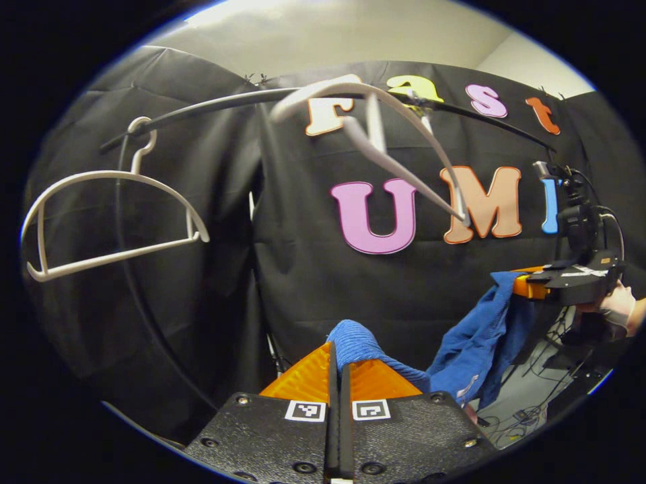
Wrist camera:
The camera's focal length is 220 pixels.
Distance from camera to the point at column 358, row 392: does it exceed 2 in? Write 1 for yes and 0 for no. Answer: 1
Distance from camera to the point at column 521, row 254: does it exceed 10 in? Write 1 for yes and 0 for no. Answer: 1
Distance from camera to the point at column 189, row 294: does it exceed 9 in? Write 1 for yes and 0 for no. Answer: 1
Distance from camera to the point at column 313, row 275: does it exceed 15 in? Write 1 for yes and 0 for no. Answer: 1
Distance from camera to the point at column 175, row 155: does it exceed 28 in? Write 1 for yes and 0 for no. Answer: 0
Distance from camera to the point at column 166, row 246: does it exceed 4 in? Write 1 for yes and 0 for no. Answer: 1
